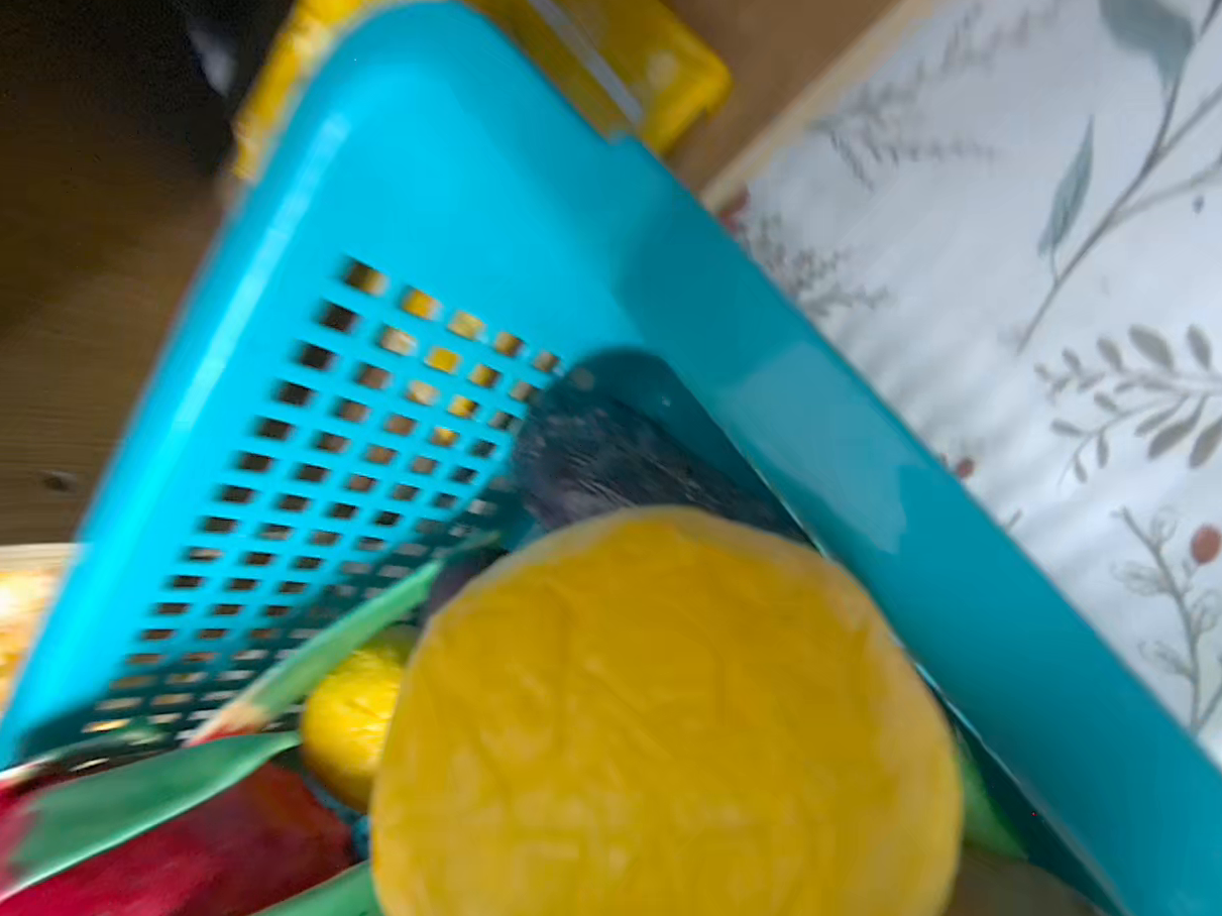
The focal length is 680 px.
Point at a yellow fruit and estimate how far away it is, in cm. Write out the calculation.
Pixel: (353, 702)
Opposite edges: (326, 788), (368, 643)
Apparent span = √((368 - 326)² + (788 - 643)²) = 151 px
Physical span ≈ 4.3 cm
Depth = focal length · physical span / apparent span = 680 · 4.3 / 151 = 19.4 cm
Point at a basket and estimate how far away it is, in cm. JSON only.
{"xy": [454, 244], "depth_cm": 14.3}
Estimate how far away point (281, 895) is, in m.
0.18
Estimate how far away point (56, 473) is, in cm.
17.4
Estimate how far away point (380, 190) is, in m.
0.13
